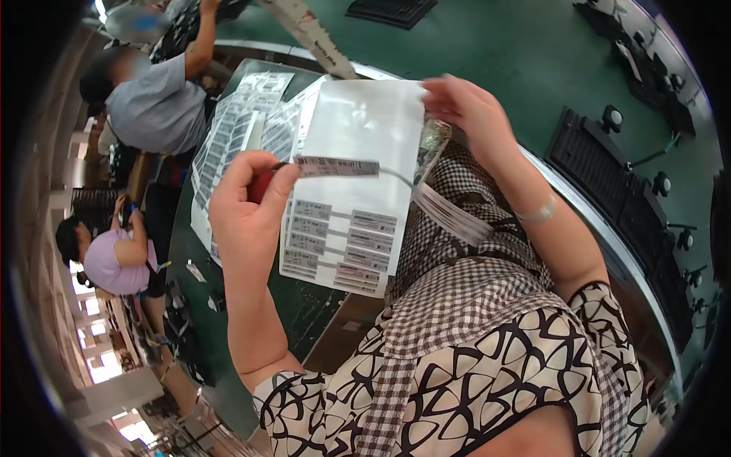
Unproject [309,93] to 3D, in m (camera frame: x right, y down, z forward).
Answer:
(-0.118, -0.250, 0.370)

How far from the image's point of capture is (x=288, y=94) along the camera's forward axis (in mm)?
392

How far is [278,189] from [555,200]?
10.92 inches

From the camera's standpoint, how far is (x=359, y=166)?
0.576 ft

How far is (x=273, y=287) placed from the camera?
0.400 meters

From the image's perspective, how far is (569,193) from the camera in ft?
0.910

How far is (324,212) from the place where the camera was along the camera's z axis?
1.187ft

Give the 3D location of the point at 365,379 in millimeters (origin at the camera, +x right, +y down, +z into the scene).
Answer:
(-7, 141, 185)

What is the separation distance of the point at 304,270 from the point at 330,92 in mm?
313

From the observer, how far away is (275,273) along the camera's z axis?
1.306ft

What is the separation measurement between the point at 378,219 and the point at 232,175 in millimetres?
219

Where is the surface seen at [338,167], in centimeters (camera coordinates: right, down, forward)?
(-2.8, -4.8, 18.0)

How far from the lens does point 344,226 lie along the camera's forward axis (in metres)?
0.351

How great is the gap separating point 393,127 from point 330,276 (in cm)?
24.8

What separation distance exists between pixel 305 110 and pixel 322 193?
0.165 m

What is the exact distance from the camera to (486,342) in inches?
6.31

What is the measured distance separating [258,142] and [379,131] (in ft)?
0.806

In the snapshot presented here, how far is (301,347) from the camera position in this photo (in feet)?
1.278
